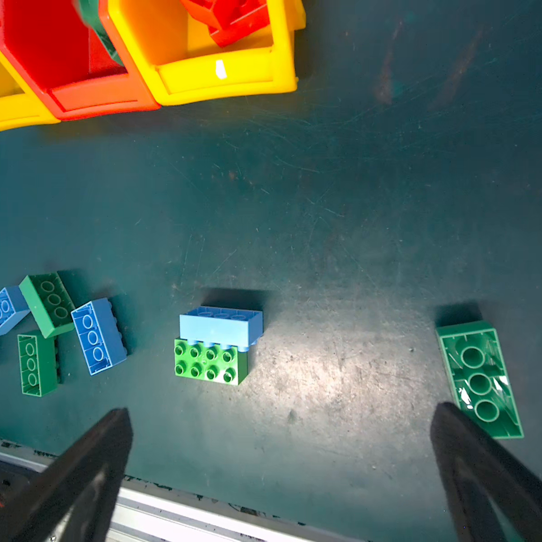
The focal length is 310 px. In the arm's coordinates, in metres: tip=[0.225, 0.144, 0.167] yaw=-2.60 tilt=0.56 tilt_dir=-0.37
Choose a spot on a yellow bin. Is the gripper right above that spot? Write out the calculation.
Yellow bin: pixel (188, 70)
Spot straight below the gripper: (336, 315)
Gap right in the image ≈ -0.102 m
Gap up in the image ≈ 0.174 m
Image right, in the arm's axes = (cos(yaw), sin(yaw)) = (cos(-2.60), sin(-2.60)) = (-0.857, -0.516)
Image up, in the arm's axes = (-sin(yaw), cos(yaw)) = (0.516, -0.857)
Move = gap right × image right + gap up × image up = -0.102 × (-0.857, -0.516) + 0.174 × (0.516, -0.857) = (0.177, -0.096) m
Target = tip + move = (0.225, 0.144) + (0.177, -0.096) = (0.402, 0.048) m
Length of the move = √(0.177² + (-0.096)²) = 0.201 m
Lined up (within 0.02 m)? 0.201 ≥ 0.02, so no
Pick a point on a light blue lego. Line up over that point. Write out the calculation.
Light blue lego: pixel (95, 322)
Spot straight below the gripper: (336, 315)
Gap right in the image ≈ -0.233 m
Gap up in the image ≈ -0.019 m
Image right, in the arm's axes = (cos(yaw), sin(yaw)) = (cos(-2.60), sin(-2.60)) = (-0.857, -0.516)
Image up, in the arm's axes = (-sin(yaw), cos(yaw)) = (0.516, -0.857)
Move = gap right × image right + gap up × image up = -0.233 × (-0.857, -0.516) + (-0.019) × (0.516, -0.857) = (0.190, 0.137) m
Target = tip + move = (0.225, 0.144) + (0.190, 0.137) = (0.415, 0.281) m
Length of the move = √(0.190² + 0.137²) = 0.234 m
Lined up before moving (within 0.02 m)? 0.234 ≥ 0.02, so no
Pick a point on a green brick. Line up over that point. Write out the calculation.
Green brick: pixel (477, 375)
Spot straight below the gripper: (336, 315)
Gap right in the image ≈ 0.091 m
Gap up in the image ≈ -0.024 m
Image right, in the arm's axes = (cos(yaw), sin(yaw)) = (cos(-2.60), sin(-2.60)) = (-0.857, -0.516)
Image up, in the arm's axes = (-sin(yaw), cos(yaw)) = (0.516, -0.857)
Move = gap right × image right + gap up × image up = 0.091 × (-0.857, -0.516) + (-0.024) × (0.516, -0.857) = (-0.090, -0.026) m
Target = tip + move = (0.225, 0.144) + (-0.090, -0.026) = (0.135, 0.118) m
Length of the move = √((-0.090)² + (-0.026)²) = 0.094 m
Lined up before moving (within 0.02 m)? 0.094 ≥ 0.02, so no
